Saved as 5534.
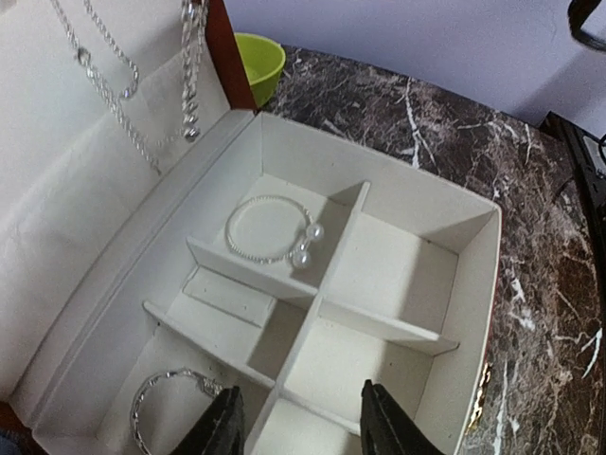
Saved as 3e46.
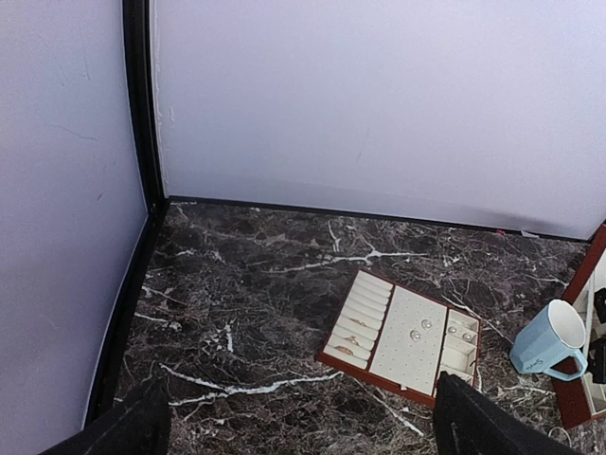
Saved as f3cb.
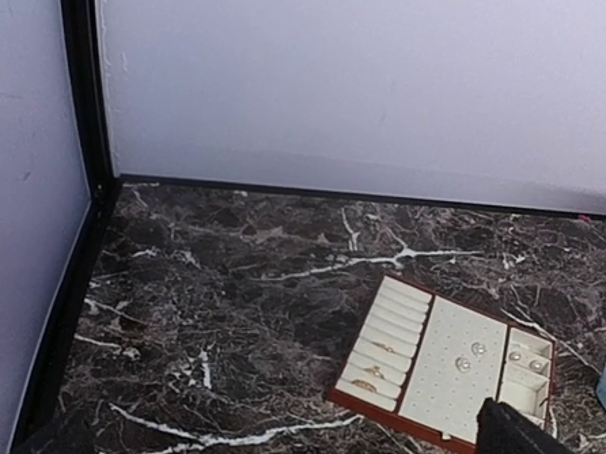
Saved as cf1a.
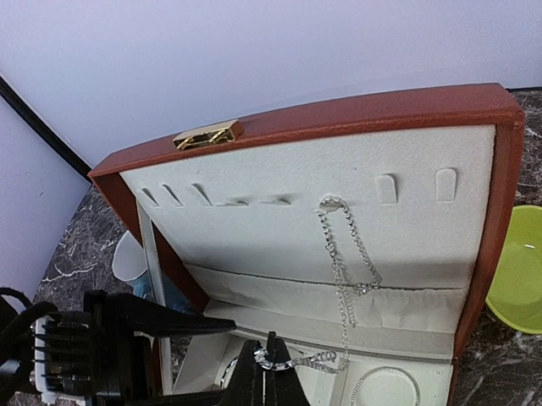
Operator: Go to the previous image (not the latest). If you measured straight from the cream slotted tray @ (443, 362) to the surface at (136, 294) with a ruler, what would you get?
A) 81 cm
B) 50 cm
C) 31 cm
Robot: C)
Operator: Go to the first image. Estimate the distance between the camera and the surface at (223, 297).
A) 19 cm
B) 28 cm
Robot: A)
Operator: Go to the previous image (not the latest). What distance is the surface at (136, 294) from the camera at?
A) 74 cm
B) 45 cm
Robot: B)
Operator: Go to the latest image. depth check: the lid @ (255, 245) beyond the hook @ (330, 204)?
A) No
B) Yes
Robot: B)
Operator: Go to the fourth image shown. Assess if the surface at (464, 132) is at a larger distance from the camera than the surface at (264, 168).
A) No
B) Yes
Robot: A)
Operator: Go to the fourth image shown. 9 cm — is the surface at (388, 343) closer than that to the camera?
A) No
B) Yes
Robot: A)
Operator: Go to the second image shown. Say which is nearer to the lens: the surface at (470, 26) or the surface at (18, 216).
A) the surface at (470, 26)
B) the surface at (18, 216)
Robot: B)
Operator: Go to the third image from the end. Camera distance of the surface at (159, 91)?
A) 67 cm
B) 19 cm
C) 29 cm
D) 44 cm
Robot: D)
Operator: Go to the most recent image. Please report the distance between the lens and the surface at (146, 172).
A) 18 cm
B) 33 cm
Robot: A)
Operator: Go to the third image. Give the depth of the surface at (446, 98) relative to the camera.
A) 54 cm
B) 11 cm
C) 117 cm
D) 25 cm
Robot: A)
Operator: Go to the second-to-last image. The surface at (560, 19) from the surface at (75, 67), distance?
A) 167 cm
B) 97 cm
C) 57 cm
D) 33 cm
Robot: C)
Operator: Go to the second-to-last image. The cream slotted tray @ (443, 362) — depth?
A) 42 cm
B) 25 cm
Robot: A)
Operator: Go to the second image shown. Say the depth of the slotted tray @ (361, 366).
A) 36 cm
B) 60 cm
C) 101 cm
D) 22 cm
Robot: A)
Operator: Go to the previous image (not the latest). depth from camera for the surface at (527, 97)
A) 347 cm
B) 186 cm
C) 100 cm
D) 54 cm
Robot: D)
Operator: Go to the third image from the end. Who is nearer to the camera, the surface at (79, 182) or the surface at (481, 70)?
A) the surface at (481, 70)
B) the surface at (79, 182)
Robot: B)
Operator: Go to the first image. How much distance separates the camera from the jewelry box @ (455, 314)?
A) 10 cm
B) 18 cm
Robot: B)
